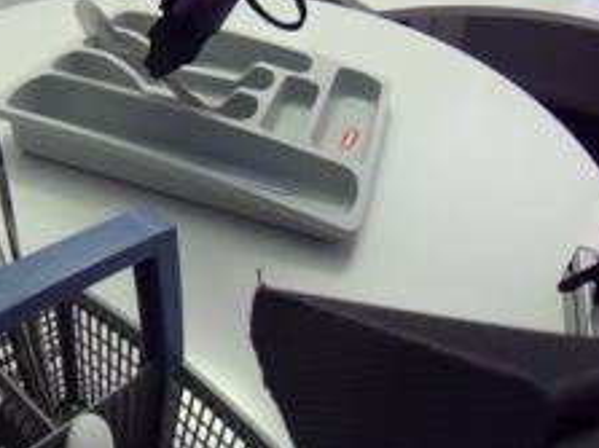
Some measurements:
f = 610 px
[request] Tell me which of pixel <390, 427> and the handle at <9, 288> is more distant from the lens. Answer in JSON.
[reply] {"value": "handle at <9, 288>"}
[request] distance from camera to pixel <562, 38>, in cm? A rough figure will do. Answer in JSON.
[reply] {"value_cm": 208}
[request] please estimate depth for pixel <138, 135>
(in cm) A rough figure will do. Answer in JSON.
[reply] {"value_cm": 59}
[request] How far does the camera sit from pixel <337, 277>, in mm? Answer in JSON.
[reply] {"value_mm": 498}
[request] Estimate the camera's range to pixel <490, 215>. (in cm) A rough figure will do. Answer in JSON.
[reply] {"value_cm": 59}
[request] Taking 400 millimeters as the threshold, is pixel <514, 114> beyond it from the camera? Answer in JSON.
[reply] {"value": true}
